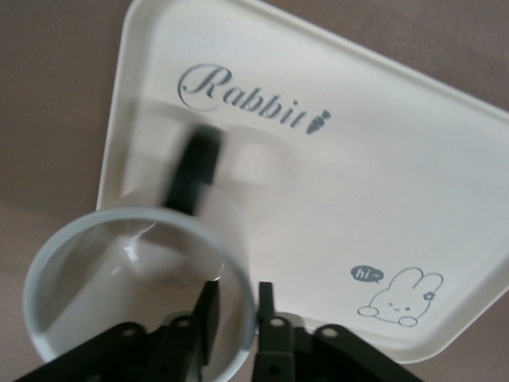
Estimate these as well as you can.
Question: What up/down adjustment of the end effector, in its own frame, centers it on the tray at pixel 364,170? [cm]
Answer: It's 7.4 cm up.

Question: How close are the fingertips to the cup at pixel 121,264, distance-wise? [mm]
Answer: I'd put it at 76 mm.

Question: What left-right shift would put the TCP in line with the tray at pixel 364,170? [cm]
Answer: Approximately 7.9 cm to the right.

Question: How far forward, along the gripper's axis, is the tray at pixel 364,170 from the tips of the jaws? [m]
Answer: 0.038 m in the pointing direction.

